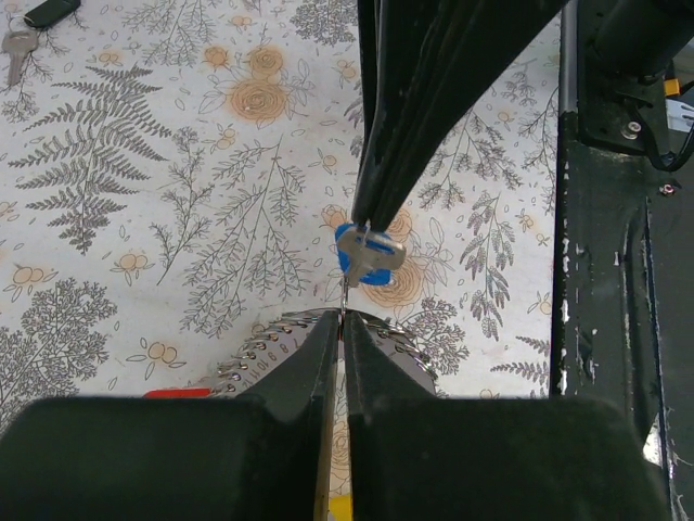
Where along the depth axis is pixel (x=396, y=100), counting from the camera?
10.1 cm.
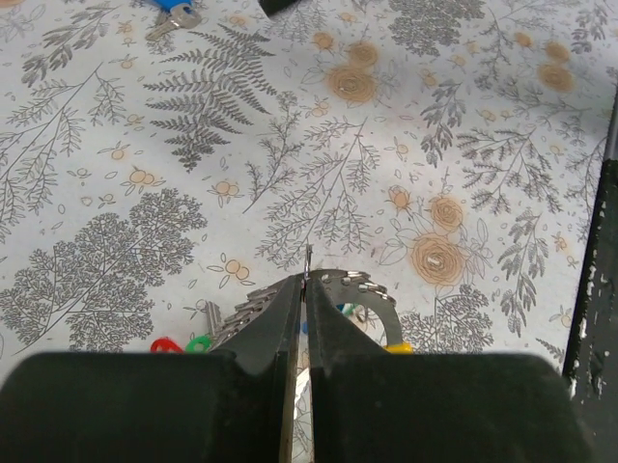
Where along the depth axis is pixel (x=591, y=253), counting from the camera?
29.6 cm.
